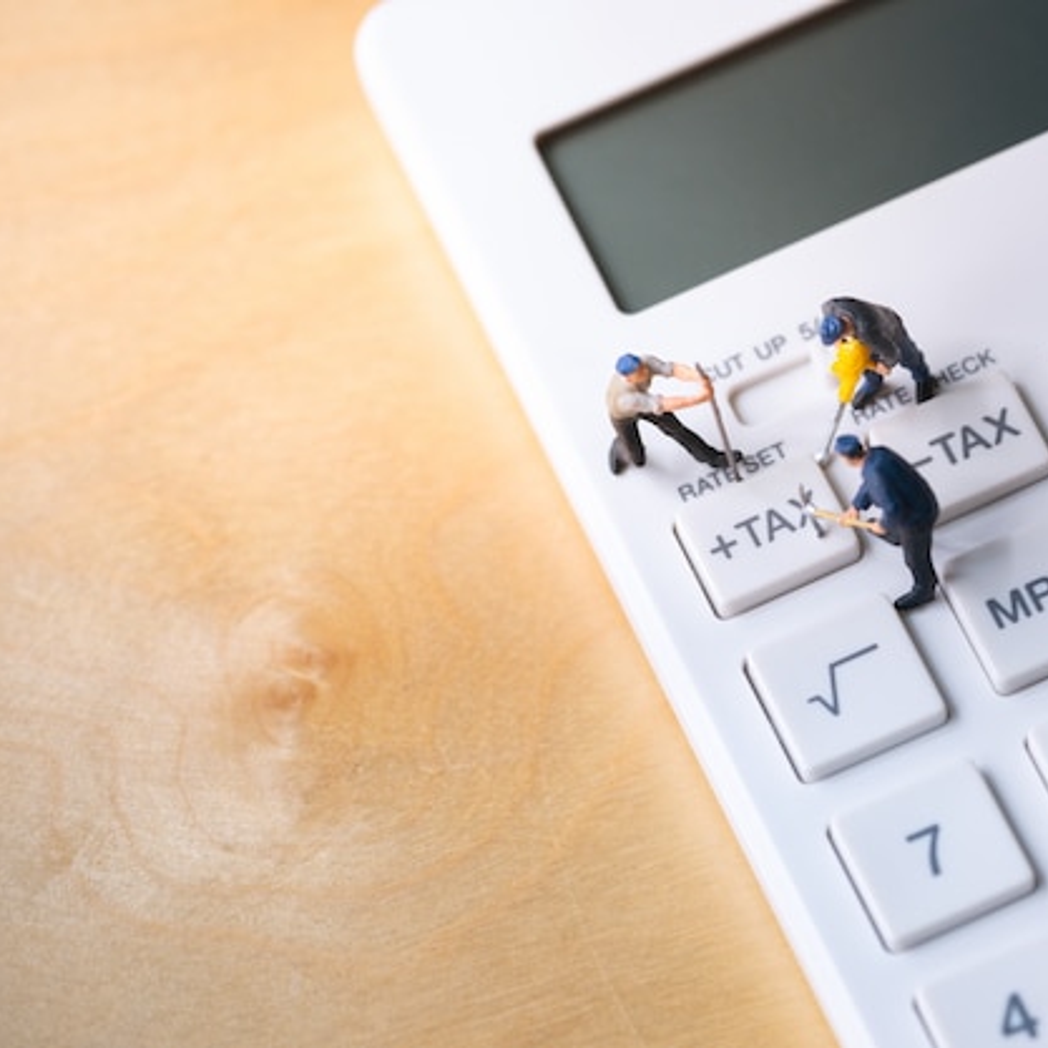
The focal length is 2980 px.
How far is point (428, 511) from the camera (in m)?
0.306
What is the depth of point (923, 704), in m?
0.272
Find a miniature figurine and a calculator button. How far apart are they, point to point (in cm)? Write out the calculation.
Miniature figurine: at (895, 511), depth ≈ 26.6 cm
Calculator button: at (931, 855), depth ≈ 26.8 cm
Gap across the image ≈ 3.1 cm
Depth gap = 26.8 − 26.6 = 0.2 cm
Straight-line distance = √(gap across the image² + depth gap²) = √(3.1² + 0.2²) = 3.1 cm
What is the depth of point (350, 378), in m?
0.312
